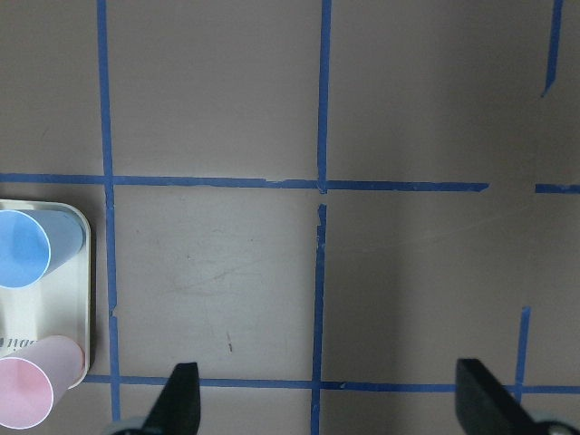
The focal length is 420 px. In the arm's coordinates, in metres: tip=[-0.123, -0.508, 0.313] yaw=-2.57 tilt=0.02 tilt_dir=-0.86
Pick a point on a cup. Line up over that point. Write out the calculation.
Cup: pixel (24, 371)
Spot straight below the gripper: (306, 244)
Gap right in the picture ≈ -0.314 m
Gap up in the picture ≈ -0.130 m
Picture right, in the arm's axes = (cos(yaw), sin(yaw)) = (cos(-2.57), sin(-2.57)) = (-0.841, -0.541)
Picture up, in the arm's axes = (-sin(yaw), cos(yaw)) = (0.541, -0.841)
Move = gap right × picture right + gap up × picture up = -0.314 × (-0.841, -0.541) + (-0.130) × (0.541, -0.841) = (0.194, 0.279) m
Target = tip + move = (-0.123, -0.508) + (0.194, 0.279) = (0.071, -0.229) m
Length of the move = √(0.194² + 0.279²) = 0.340 m
Lined up to begin with (within 0.02 m)? 0.340 ≥ 0.02, so no
